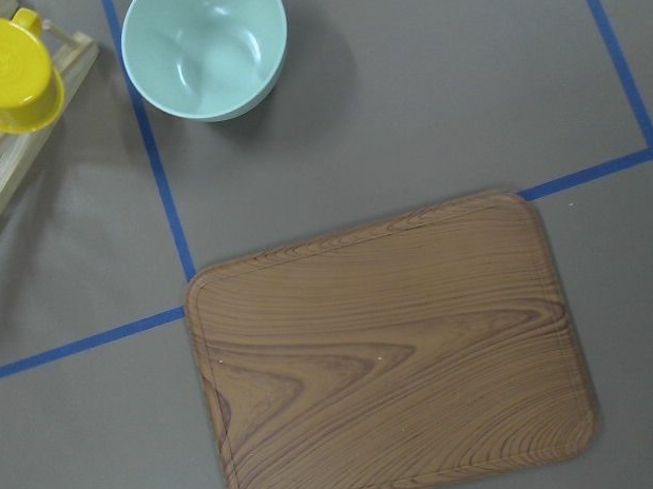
**What distance is the point at (186, 415) from the camera at in mm? Digits only.**
418

**Give me the depth of the point at (158, 190). Give it in mm. Digits only.**
440

**Find the distance between the point at (447, 339) and the point at (567, 26). Give it in mm. Digits only.**
280

**How far away does the point at (168, 254) sit from the point where this was shot in mm? Digits only.**
433

**How much distance lies between the point at (168, 254) and the point at (158, 190), point to point in mm? Digits only.**
59

**Give an estimate of the distance between the point at (456, 352) and the point at (186, 415). Give it in mm. Digits only.**
233

